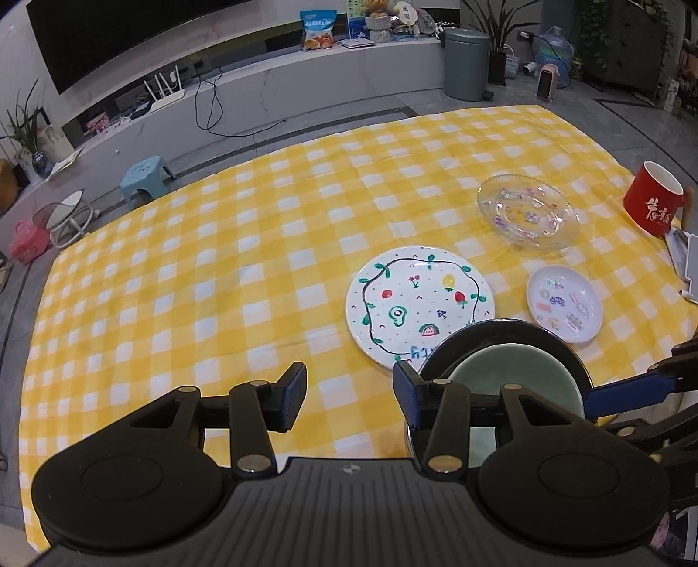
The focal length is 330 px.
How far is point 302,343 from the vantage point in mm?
314

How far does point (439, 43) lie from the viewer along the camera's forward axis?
1.346 meters

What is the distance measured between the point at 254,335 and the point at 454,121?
0.522 meters

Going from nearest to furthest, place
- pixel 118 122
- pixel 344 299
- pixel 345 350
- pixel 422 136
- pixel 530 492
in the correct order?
pixel 530 492
pixel 345 350
pixel 344 299
pixel 422 136
pixel 118 122

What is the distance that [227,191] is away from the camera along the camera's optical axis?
1.578 ft

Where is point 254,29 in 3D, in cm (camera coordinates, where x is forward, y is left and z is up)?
(124.5, 50.4, 138.2)

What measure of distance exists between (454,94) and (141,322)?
5.939 ft

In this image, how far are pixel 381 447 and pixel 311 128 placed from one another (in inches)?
58.53

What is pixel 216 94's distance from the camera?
4.181 ft

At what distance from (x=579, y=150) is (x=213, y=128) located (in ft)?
5.164

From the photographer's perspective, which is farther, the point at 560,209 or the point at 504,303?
the point at 560,209

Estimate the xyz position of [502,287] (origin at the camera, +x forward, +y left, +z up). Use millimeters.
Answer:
(323, -163, 5)

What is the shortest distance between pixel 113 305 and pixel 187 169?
124.8cm

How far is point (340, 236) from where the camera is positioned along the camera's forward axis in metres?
0.389

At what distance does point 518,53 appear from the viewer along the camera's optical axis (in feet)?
5.420

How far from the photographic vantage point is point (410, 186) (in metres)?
0.432

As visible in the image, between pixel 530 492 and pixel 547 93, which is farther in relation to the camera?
pixel 547 93

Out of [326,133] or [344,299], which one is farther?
[326,133]

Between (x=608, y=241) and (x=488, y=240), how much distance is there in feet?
0.628

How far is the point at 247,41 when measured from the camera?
4.268 feet

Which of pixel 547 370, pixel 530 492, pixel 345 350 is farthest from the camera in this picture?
pixel 345 350

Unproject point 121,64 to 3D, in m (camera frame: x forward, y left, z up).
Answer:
(1.074, 1.213, 1.202)

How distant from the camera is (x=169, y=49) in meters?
1.148
